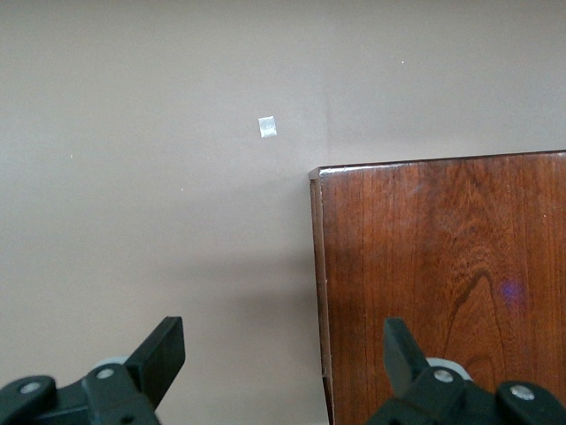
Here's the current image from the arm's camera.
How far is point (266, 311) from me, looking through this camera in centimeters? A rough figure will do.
Point (266, 311) sits about 56 centimetres away.
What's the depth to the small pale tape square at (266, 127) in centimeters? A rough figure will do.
The camera is 54 centimetres from the small pale tape square at (266, 127).
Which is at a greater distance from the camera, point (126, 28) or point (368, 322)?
It would be point (126, 28).
